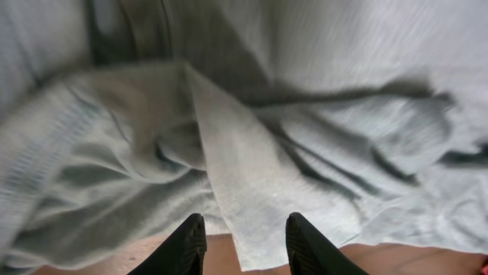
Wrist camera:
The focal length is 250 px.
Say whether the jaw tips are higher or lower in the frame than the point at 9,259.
higher
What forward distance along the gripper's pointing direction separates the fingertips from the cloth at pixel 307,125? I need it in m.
about 0.057 m
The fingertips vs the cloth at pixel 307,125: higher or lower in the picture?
lower
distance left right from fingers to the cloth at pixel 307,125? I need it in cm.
3.5 cm right
